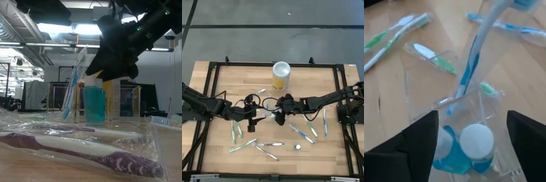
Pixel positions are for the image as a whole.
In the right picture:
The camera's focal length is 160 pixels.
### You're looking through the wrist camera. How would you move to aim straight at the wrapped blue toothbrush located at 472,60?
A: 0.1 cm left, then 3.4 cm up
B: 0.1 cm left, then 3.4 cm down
A

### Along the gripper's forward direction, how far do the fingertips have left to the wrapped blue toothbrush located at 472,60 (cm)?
2.2 cm.

